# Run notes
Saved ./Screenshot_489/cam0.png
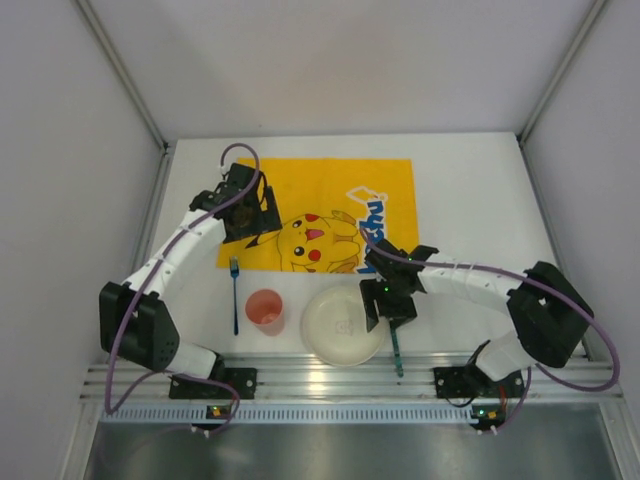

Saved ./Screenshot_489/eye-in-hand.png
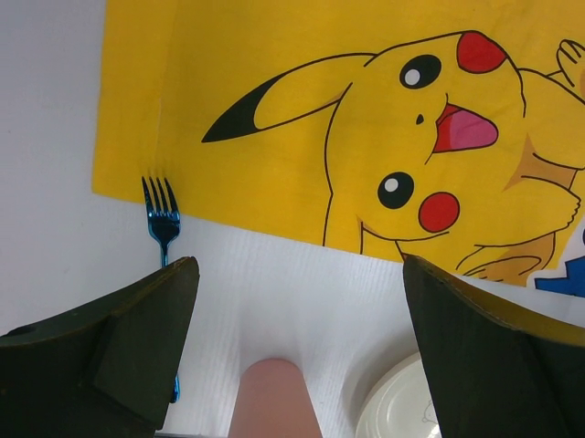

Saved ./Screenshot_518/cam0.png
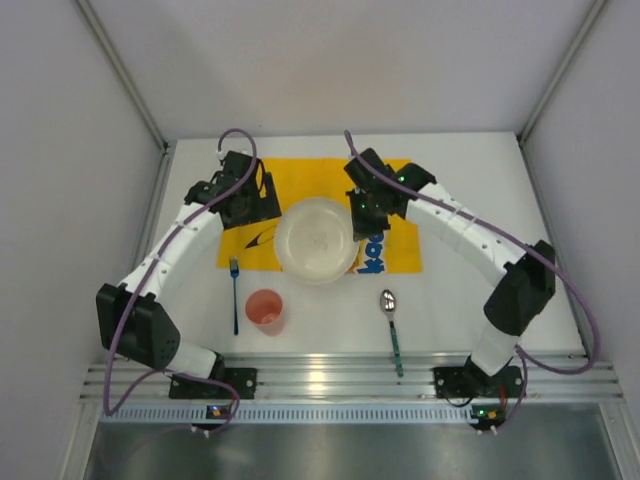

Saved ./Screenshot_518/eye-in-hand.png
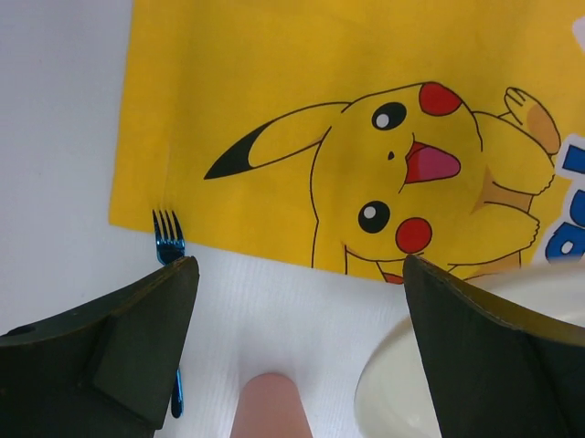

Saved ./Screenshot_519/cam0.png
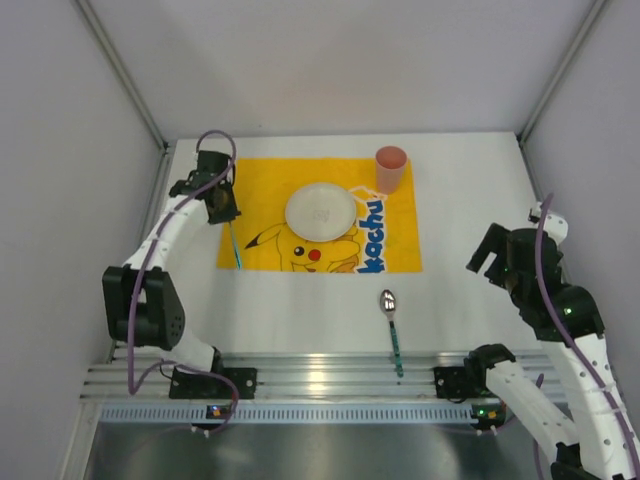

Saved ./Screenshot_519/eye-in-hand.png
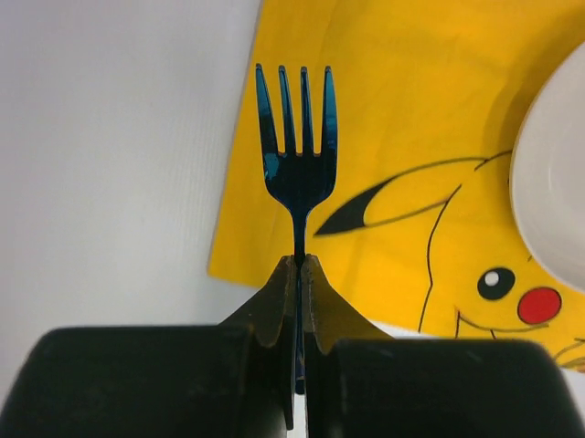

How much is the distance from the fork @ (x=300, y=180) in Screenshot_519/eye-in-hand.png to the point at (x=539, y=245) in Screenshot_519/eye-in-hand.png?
20.9 cm.
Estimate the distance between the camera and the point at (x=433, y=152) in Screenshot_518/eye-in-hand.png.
30.9 cm.
